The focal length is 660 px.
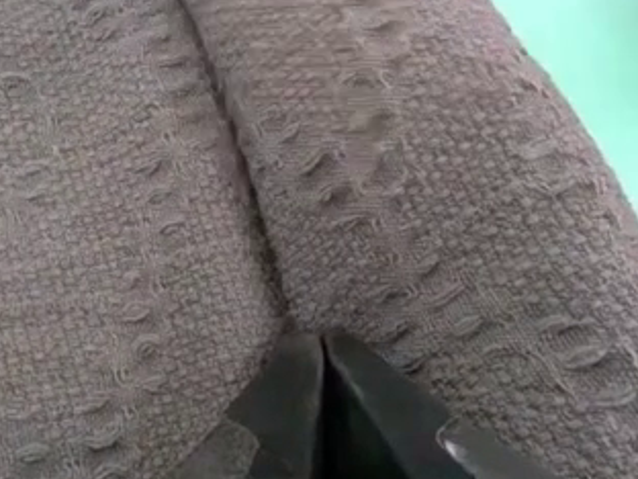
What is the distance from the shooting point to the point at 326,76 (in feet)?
0.376

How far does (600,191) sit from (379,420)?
2.19 inches

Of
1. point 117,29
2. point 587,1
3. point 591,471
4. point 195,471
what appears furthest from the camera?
point 587,1

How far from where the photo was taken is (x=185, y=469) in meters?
0.062

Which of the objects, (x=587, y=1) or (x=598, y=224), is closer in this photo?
(x=598, y=224)

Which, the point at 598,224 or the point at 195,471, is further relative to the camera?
the point at 598,224

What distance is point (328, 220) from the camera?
0.109 meters

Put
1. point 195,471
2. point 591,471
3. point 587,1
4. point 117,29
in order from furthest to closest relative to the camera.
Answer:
point 587,1 > point 117,29 > point 591,471 > point 195,471

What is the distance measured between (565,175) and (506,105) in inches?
0.57

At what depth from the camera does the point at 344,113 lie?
112 millimetres

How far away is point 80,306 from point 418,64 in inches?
2.71

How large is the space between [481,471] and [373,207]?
5.2 cm

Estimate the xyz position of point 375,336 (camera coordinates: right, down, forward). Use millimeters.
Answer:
(8, 15, 104)

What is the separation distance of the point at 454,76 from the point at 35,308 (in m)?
0.078

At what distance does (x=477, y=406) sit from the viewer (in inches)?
3.87

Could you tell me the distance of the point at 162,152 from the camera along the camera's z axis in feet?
0.389

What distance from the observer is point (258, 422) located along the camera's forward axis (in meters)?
0.072

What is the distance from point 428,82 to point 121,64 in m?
0.058

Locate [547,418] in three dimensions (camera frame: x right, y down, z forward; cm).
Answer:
(3.2, 2.5, 9.6)

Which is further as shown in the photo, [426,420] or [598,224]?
[598,224]

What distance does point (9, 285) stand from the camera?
0.338 feet

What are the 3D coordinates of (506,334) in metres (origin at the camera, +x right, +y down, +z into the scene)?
(0.027, 0.014, 0.099)

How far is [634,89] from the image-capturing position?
171 millimetres
